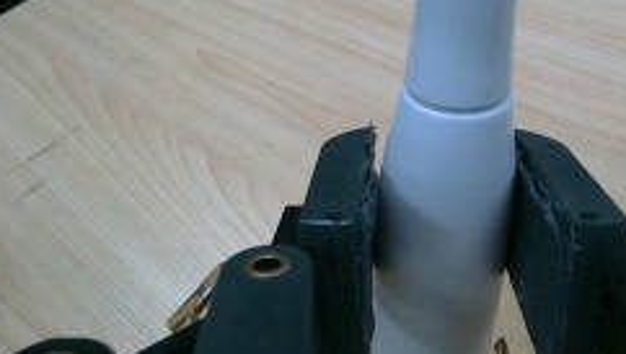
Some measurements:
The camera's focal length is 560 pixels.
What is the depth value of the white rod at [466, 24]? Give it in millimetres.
74 millimetres

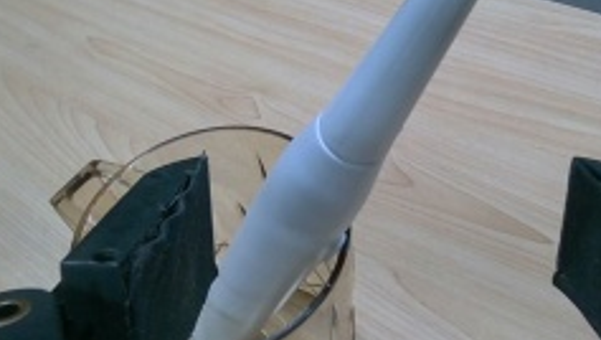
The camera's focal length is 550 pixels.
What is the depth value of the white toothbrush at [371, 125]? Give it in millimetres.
113 millimetres

